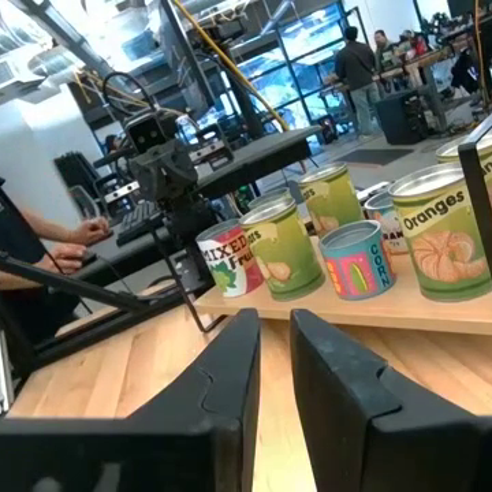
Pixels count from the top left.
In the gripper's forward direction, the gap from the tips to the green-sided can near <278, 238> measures 35.6 centimeters.
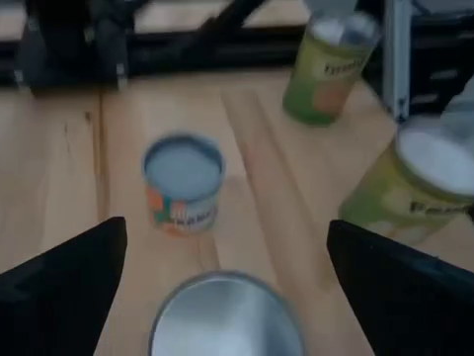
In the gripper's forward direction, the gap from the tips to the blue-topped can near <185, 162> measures 14.0 centimeters.
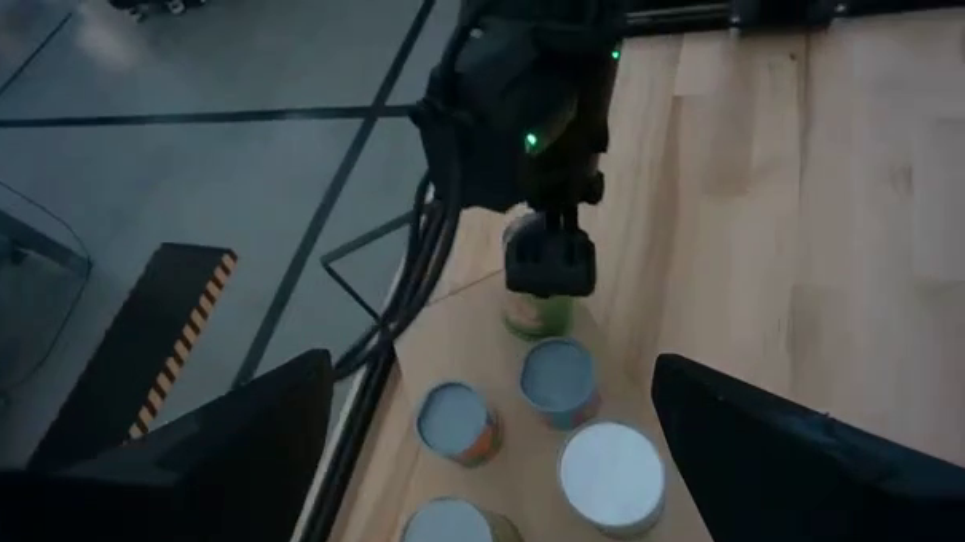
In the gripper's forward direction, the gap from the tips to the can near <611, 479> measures 17.3 centimeters.
